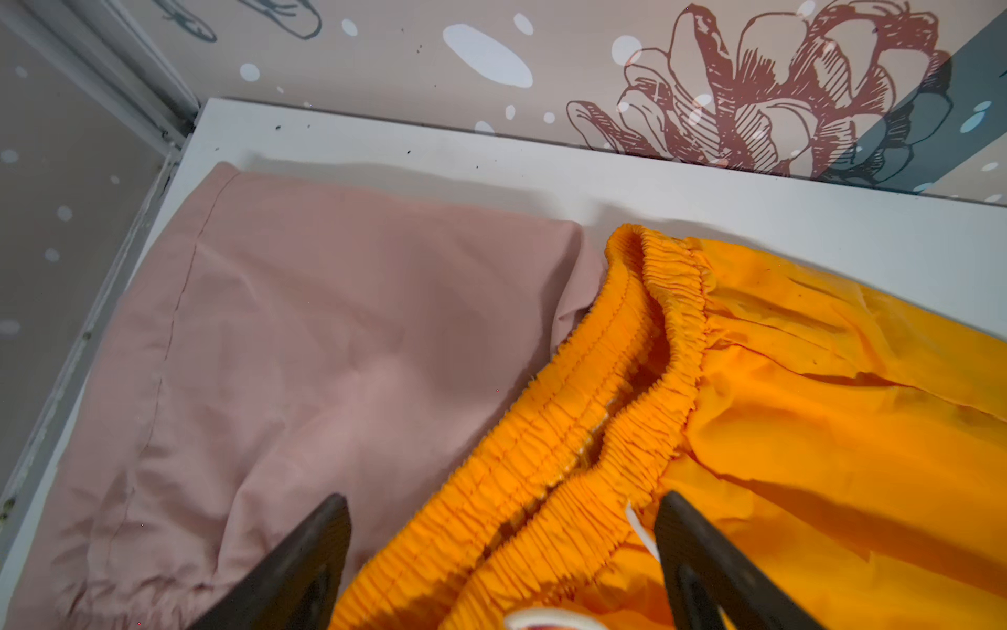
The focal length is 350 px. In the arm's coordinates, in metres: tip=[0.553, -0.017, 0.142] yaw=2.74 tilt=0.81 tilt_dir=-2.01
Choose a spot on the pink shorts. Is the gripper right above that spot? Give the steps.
Pink shorts: at (299, 355)
Going straight down, the gripper lands at: (490, 484)
Offset right in the image ~ -0.097 m
Offset up in the image ~ 0.055 m
Image right, in the arm's axes = (cos(yaw), sin(yaw)) = (cos(2.74), sin(2.74)) = (-0.920, 0.391)
Image up, in the arm's axes = (-sin(yaw), cos(yaw)) = (-0.391, -0.920)
Move = offset right * image right + offset up * image up = -0.097 * (-0.920, 0.391) + 0.055 * (-0.391, -0.920) = (0.068, -0.089) m
New position = tip + move = (0.553, -0.017) + (0.068, -0.089) = (0.621, -0.106) m
Distance to move = sqrt(0.068**2 + (-0.089)**2) = 0.112 m
Lined up (within 0.02 m)? 0.112 >= 0.02, so no
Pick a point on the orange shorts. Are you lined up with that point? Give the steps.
Orange shorts: at (817, 436)
Going straight down, the gripper lands at: (490, 484)
Offset right in the image ~ 0.191 m
Offset up in the image ~ 0.018 m
Image right, in the arm's axes = (cos(yaw), sin(yaw)) = (cos(2.74), sin(2.74)) = (-0.920, 0.391)
Image up, in the arm's axes = (-sin(yaw), cos(yaw)) = (-0.391, -0.920)
Move = offset right * image right + offset up * image up = 0.191 * (-0.920, 0.391) + 0.018 * (-0.391, -0.920) = (-0.183, 0.058) m
New position = tip + move = (0.553, -0.017) + (-0.183, 0.058) = (0.370, 0.041) m
Distance to move = sqrt((-0.183)**2 + 0.058**2) = 0.192 m
Lined up (within 0.02 m)? 0.192 >= 0.02, so no
